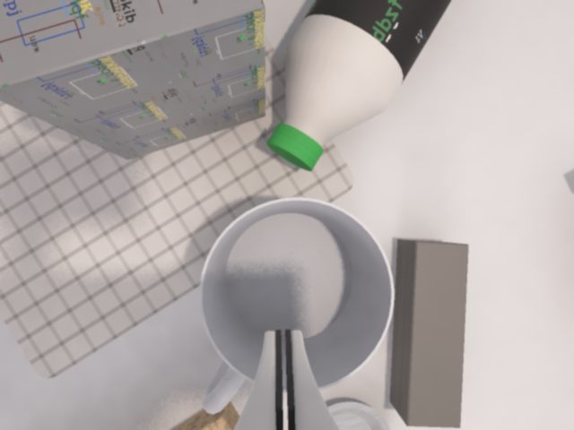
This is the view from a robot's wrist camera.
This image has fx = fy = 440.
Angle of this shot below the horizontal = 87°
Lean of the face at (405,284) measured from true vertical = 0°
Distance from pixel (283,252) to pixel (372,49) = 0.13m
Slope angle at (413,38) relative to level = 48°
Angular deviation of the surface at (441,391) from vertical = 90°
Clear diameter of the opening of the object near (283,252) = 0.09m
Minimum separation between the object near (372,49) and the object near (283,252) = 0.02m
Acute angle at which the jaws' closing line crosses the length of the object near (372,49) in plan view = 58°
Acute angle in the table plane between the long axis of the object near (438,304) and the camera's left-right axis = 87°
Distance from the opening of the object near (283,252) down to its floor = 0.07m
